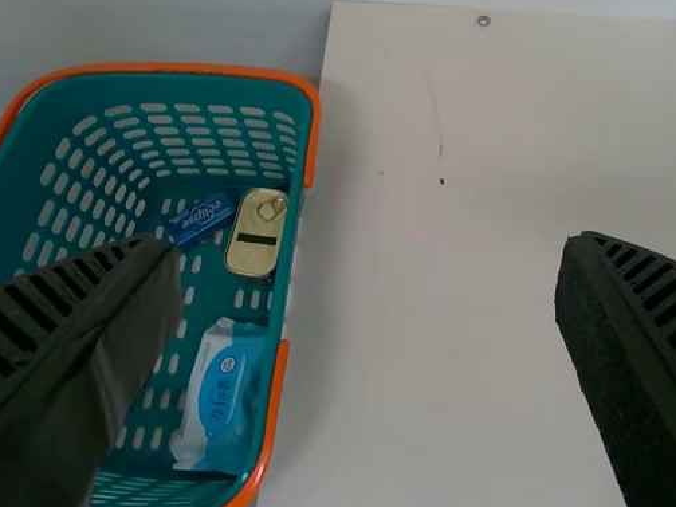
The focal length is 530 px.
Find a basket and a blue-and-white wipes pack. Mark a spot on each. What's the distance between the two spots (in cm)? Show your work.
Basket: pixel (111, 145), depth: about 55.3 cm
Blue-and-white wipes pack: pixel (215, 433), depth: about 47.2 cm
Offset in the image plane: about 30.4 cm
Depth offset = 55.3 - 47.2 = 8.1 cm
Straight-line distance = sqrt(offset in the image plane^2 + depth offset^2) = sqrt(30.4^2 + 8.1^2) = 31.5 cm
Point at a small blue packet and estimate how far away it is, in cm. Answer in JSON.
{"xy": [215, 208], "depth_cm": 61.0}
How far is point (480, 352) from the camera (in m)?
0.43
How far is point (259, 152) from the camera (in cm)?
59.0
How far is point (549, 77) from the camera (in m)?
0.56
